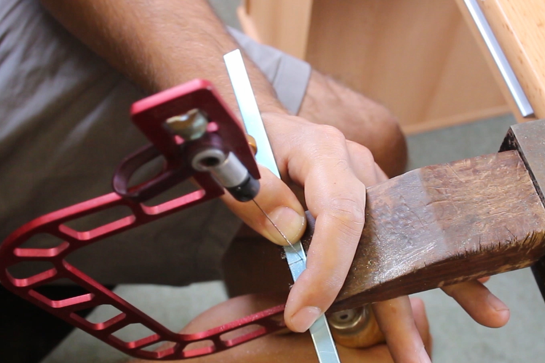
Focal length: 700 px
**Question:** camera to the dark brown wooden block seen at 447,229 distance pls
1) 31.7 centimeters
2) 17.8 centimeters
3) 5.6 centimeters
4) 10.0 centimeters
**Answer:** 1) 31.7 centimeters

**Question:** i need the depth for the silver metal strip seen at 295,249
1) 19.4 centimeters
2) 34.5 centimeters
**Answer:** 2) 34.5 centimeters

**Question:** Compared to 8 centimeters, is the dark brown wooden block seen at 447,229 wider?
1) Yes
2) No
**Answer:** 2) No

